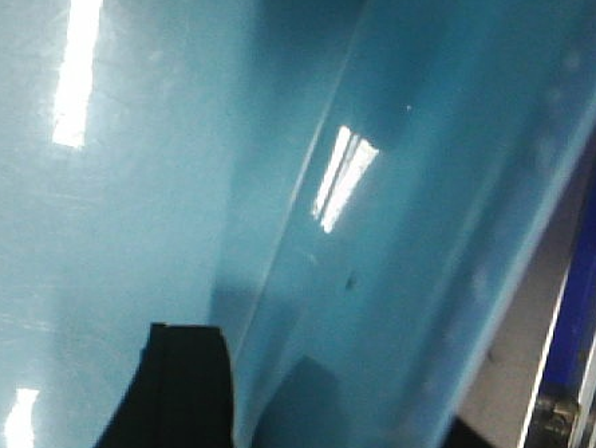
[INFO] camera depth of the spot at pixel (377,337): 8.9 cm
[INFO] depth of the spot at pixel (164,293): 16.4 cm
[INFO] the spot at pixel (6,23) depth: 13.6 cm
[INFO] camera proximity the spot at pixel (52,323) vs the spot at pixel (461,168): the spot at pixel (461,168)
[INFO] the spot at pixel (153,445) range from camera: 7.7 cm
